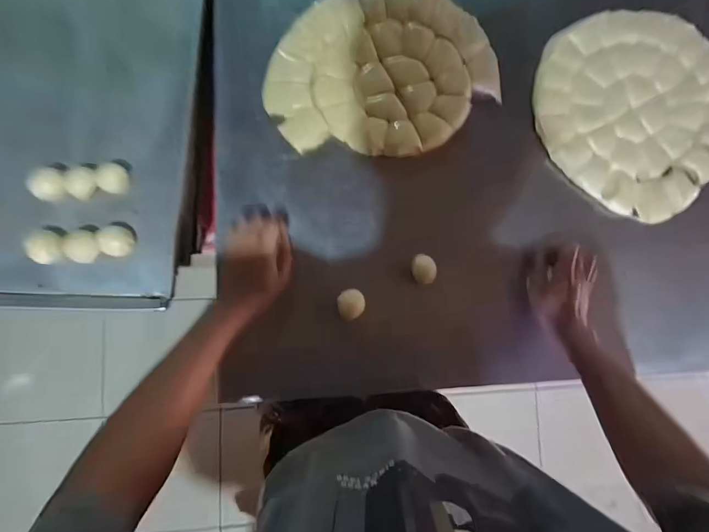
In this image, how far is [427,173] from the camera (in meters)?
0.530

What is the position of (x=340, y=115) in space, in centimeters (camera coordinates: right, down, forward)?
(-2.0, -22.5, 52.4)

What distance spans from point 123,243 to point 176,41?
0.306 m

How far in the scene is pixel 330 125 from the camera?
1.716 feet

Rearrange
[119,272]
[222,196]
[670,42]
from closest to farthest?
[119,272]
[222,196]
[670,42]

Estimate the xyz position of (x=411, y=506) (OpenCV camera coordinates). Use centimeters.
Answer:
(4.3, 18.1, 27.2)

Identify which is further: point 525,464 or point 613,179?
point 613,179

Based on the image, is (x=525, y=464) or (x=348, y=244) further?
(x=348, y=244)

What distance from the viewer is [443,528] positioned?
25.5 centimetres

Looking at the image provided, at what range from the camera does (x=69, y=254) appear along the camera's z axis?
1.465 ft

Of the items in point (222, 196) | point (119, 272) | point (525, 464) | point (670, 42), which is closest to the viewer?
point (525, 464)

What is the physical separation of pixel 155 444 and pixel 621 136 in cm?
74.7

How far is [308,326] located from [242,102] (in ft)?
1.087

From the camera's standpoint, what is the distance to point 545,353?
0.503m

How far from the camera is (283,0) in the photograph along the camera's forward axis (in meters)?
0.564

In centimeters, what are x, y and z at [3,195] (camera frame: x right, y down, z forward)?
(-44.3, -8.9, 46.2)

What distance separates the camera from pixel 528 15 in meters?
0.675

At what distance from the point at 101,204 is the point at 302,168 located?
10.61 inches

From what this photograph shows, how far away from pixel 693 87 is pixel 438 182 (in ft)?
1.523

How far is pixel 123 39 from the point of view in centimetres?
49.3

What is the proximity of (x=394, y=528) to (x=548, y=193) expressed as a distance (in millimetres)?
531

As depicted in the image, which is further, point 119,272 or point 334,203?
point 334,203

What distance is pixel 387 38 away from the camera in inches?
21.00
